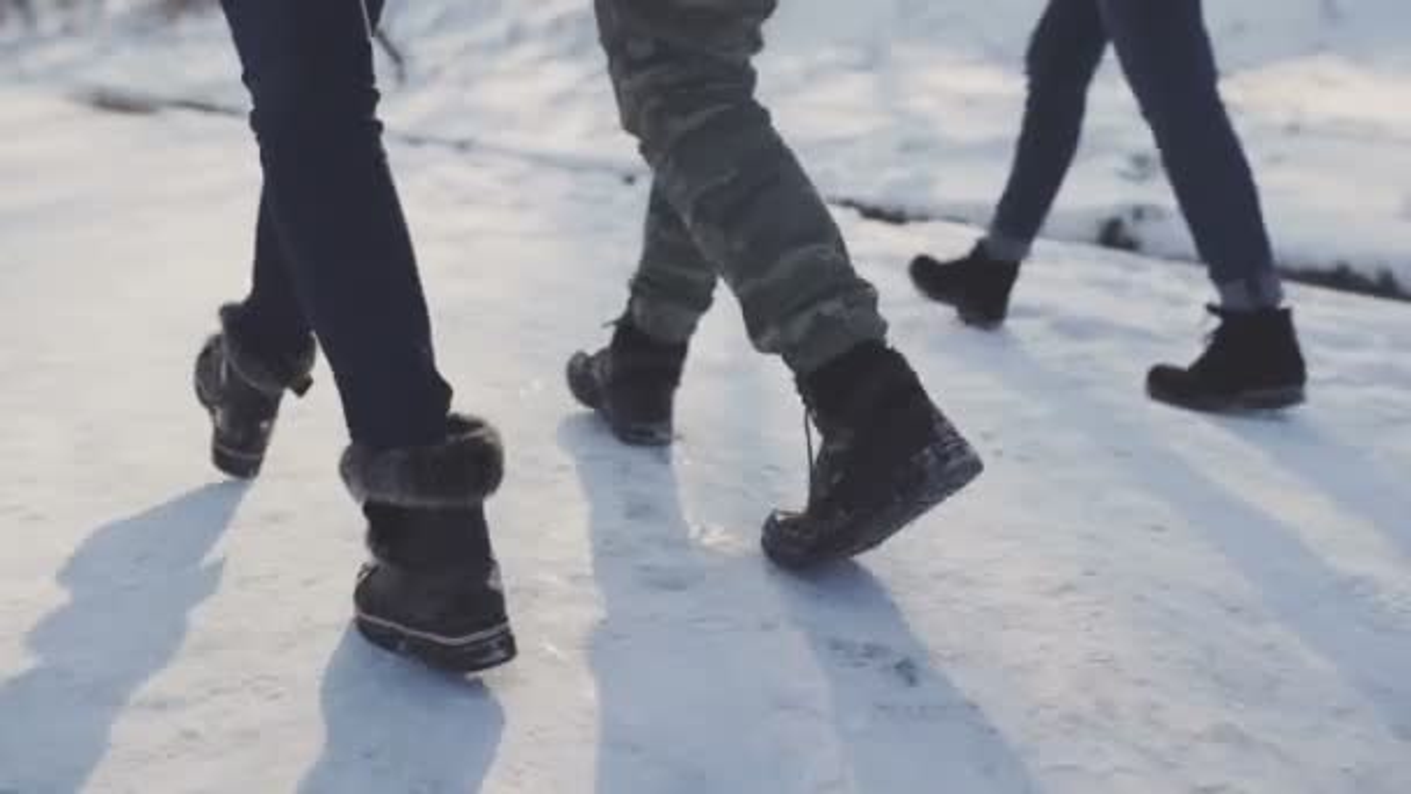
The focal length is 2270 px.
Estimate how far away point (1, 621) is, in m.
2.878
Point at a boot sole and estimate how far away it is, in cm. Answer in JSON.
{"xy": [892, 514], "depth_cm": 290.3}
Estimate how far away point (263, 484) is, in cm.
335.0
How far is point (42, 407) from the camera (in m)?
3.654
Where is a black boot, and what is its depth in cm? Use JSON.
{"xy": [432, 551], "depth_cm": 270.0}
